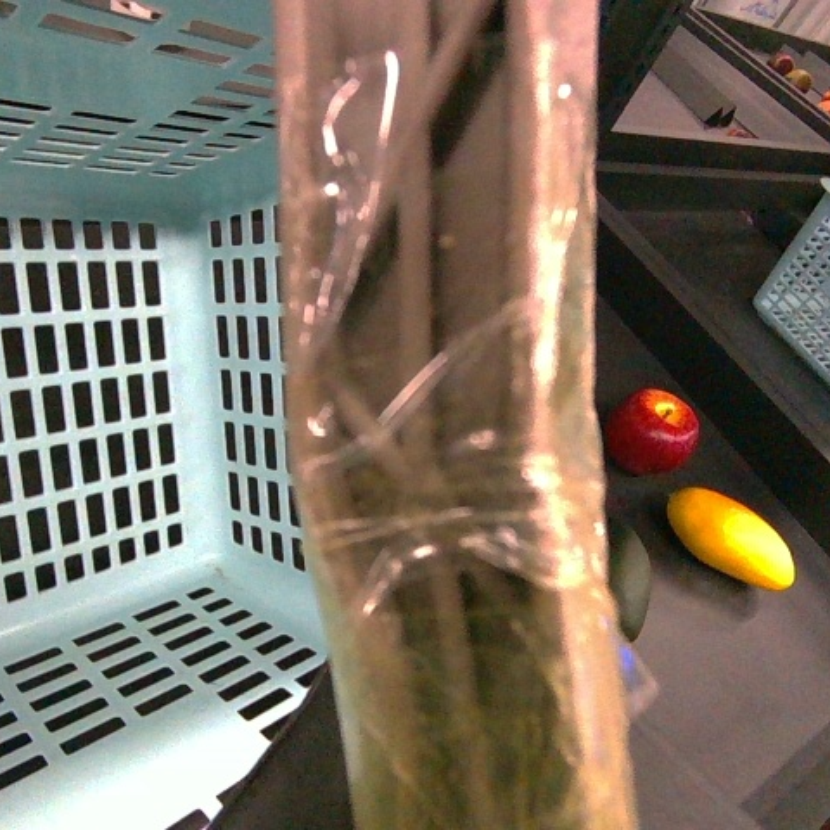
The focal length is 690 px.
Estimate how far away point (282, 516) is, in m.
0.333
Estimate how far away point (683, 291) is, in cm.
79.5
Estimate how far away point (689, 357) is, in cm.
77.8
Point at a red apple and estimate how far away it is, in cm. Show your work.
Location: (654, 424)
Endpoints: (620, 465), (683, 402)
Size in the image = sqrt((683 - 620)^2 + (465 - 402)^2) = 89 px
True size: about 8.7 cm
Distance from the camera = focal length * true size / size in the image = 690 * 8.7 / 89 = 67.4 cm
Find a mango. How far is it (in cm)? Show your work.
Location: (727, 536)
Endpoints: (717, 568), (747, 507)
Size in the image = sqrt((747 - 717)^2 + (568 - 507)^2) = 68 px
True size: about 6.1 cm
Distance from the camera = focal length * true size / size in the image = 690 * 6.1 / 68 = 61.9 cm
